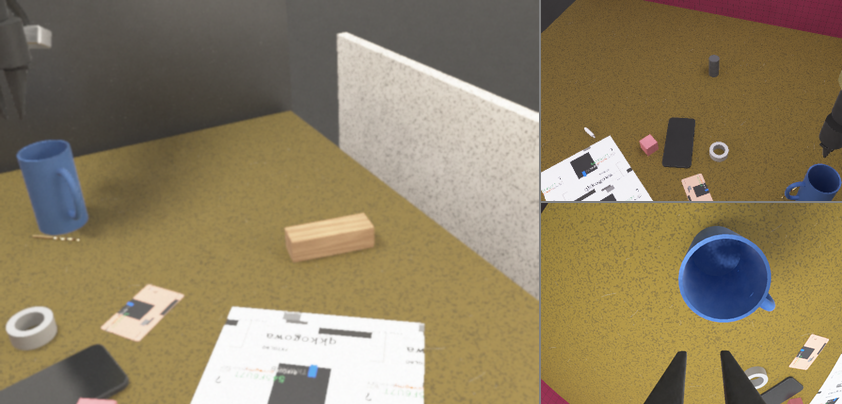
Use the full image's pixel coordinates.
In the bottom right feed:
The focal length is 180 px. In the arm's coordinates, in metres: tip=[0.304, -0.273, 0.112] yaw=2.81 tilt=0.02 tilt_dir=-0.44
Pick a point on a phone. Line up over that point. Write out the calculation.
Phone: pixel (782, 392)
Where the gripper would land: (704, 267)
Offset right in the picture: about 0.175 m
Offset up in the picture: about -0.277 m
Picture right, in the arm's axes = (cos(yaw), sin(yaw)) = (cos(2.81), sin(2.81)) = (-0.946, 0.326)
Picture up, in the arm's axes = (-sin(yaw), cos(yaw)) = (-0.326, -0.946)
Move = offset right * picture right + offset up * picture up = 0.175 * (-0.946, 0.326) + (-0.277) * (-0.326, -0.946) = (-0.075, 0.319) m
New position = tip + move = (0.304, -0.273) + (-0.075, 0.319) = (0.229, 0.046) m
Length of the move = sqrt((-0.075)^2 + 0.319^2) = 0.328 m
Lined up to begin with (within 0.02 m)? 0.328 >= 0.02, so no
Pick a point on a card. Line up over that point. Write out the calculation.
Card: pixel (809, 352)
Where the gripper would land: (704, 267)
Offset right in the picture: about 0.207 m
Offset up in the picture: about -0.165 m
Picture right, in the arm's axes = (cos(yaw), sin(yaw)) = (cos(2.81), sin(2.81)) = (-0.946, 0.326)
Picture up, in the arm's axes = (-sin(yaw), cos(yaw)) = (-0.326, -0.946)
Move = offset right * picture right + offset up * picture up = 0.207 * (-0.946, 0.326) + (-0.165) * (-0.326, -0.946) = (-0.142, 0.224) m
New position = tip + move = (0.304, -0.273) + (-0.142, 0.224) = (0.162, -0.049) m
Length of the move = sqrt((-0.142)^2 + 0.224^2) = 0.265 m
Lined up to begin with (within 0.02 m)? 0.265 >= 0.02, so no
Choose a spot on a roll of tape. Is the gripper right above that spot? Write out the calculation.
Roll of tape: pixel (755, 373)
Where the gripper would land: (704, 267)
Offset right in the picture: about 0.093 m
Offset up in the picture: about -0.191 m
Picture right, in the arm's axes = (cos(yaw), sin(yaw)) = (cos(2.81), sin(2.81)) = (-0.946, 0.326)
Picture up, in the arm's axes = (-sin(yaw), cos(yaw)) = (-0.326, -0.946)
Move = offset right * picture right + offset up * picture up = 0.093 * (-0.946, 0.326) + (-0.191) * (-0.326, -0.946) = (-0.026, 0.211) m
New position = tip + move = (0.304, -0.273) + (-0.026, 0.211) = (0.278, -0.062) m
Length of the move = sqrt((-0.026)^2 + 0.211^2) = 0.213 m
Lined up (within 0.02 m)? 0.213 >= 0.02, so no
